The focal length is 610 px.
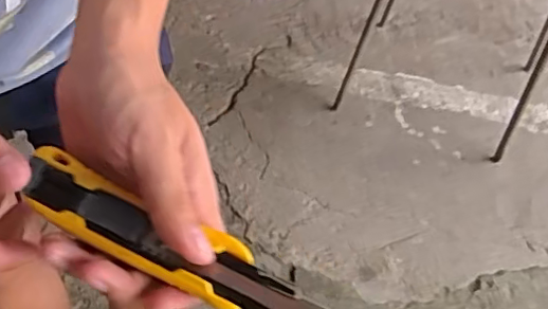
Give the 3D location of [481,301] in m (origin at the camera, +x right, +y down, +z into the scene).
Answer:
(0.395, 0.291, 1.277)

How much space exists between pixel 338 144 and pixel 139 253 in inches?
50.11

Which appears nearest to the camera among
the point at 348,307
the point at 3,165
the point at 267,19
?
the point at 3,165

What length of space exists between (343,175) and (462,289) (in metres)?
0.35

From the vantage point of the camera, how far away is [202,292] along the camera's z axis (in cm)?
26.9

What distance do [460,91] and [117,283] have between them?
157.0 cm

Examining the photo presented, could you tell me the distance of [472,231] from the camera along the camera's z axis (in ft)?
4.57

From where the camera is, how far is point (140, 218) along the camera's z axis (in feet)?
0.94

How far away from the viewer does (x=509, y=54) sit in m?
1.87

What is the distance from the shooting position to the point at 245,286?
27.3cm

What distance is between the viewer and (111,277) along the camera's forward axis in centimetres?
26.6

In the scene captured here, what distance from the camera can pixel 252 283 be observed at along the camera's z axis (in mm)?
273

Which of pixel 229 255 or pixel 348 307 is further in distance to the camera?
pixel 348 307

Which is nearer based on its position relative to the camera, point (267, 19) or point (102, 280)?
point (102, 280)

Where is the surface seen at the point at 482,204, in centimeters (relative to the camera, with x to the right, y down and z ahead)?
(44.0, 11.6, 144.4)

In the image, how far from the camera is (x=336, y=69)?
1.74 meters

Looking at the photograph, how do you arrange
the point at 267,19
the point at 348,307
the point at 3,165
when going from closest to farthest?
1. the point at 3,165
2. the point at 348,307
3. the point at 267,19

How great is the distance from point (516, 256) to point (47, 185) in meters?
1.29

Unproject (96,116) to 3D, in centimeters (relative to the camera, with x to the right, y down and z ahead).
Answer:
(-8.2, -1.8, 27.5)

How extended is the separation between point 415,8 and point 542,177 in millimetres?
708

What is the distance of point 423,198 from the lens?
1.42 m

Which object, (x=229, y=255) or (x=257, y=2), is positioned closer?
(x=229, y=255)

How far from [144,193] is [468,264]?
117.4cm
